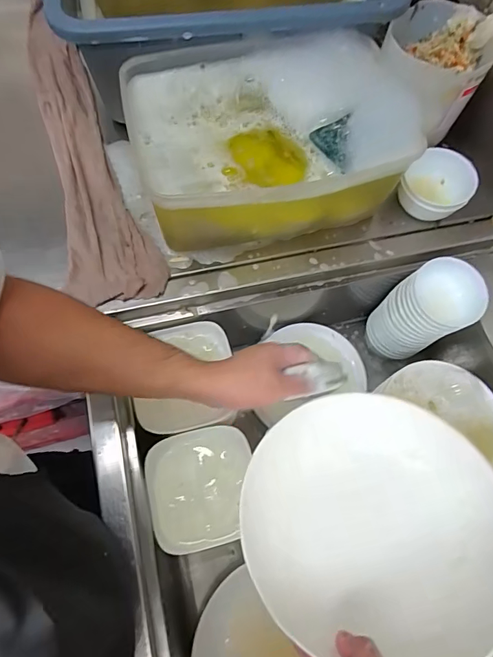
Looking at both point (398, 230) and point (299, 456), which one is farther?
point (398, 230)

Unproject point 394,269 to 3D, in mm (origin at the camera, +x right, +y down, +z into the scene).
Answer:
(235, -96, 661)

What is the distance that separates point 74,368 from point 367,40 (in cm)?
58.8

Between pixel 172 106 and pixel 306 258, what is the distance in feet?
0.94

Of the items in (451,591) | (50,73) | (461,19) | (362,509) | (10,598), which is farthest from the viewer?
(50,73)

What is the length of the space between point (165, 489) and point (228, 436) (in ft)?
0.36

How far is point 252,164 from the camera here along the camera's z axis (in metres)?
0.54

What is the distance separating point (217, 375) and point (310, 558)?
0.655 feet

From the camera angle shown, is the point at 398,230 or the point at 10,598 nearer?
the point at 10,598

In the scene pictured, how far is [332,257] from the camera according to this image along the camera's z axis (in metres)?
0.64

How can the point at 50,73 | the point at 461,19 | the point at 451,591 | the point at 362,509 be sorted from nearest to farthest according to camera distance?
1. the point at 451,591
2. the point at 362,509
3. the point at 461,19
4. the point at 50,73

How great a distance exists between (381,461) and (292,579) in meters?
0.15

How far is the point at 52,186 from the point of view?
1259mm

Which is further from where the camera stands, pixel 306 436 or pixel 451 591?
pixel 306 436

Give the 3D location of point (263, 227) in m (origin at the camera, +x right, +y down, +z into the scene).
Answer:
(0.024, -0.145, 0.584)

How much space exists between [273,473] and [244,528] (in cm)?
6.8

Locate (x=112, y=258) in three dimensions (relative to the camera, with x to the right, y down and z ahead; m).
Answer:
(-0.198, -0.105, 0.610)

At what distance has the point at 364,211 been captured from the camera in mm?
618

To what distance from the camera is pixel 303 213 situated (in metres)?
0.58

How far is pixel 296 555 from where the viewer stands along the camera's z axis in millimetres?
427

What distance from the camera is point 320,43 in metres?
0.56

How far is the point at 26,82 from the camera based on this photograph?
967 mm

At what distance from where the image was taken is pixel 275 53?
571 millimetres
